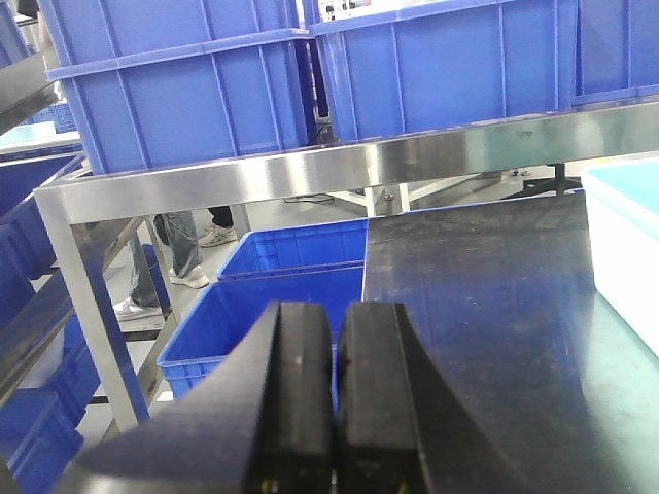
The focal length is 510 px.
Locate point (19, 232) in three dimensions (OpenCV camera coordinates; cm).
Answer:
(-63.2, 2.0, 108.6)

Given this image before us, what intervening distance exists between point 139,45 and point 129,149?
14.3 centimetres

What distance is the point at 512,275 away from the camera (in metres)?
0.475

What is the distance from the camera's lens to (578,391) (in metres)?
0.322

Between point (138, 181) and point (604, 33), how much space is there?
693mm

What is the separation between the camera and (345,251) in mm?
1456

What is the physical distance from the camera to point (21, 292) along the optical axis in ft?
3.481

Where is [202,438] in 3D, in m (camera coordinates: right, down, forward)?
(-0.015, 0.028, 0.066)

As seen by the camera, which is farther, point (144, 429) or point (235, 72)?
point (235, 72)

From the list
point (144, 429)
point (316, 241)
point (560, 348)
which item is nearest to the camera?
point (144, 429)

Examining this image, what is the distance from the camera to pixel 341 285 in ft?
3.830

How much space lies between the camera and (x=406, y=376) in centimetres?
8.8

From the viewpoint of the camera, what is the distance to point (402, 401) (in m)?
0.082

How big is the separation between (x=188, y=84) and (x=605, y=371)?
1.911 ft

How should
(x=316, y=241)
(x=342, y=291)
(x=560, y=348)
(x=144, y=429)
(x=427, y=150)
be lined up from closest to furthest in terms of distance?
(x=144, y=429) → (x=560, y=348) → (x=427, y=150) → (x=342, y=291) → (x=316, y=241)

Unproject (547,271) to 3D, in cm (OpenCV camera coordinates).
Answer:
(21.1, 4.5, 47.3)

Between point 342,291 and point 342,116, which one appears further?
point 342,291

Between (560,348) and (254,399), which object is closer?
(254,399)

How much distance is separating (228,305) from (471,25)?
787 mm

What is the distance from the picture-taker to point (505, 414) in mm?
315

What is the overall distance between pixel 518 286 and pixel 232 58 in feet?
1.500

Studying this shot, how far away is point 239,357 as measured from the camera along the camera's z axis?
94 millimetres

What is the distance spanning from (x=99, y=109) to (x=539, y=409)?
25.70 inches
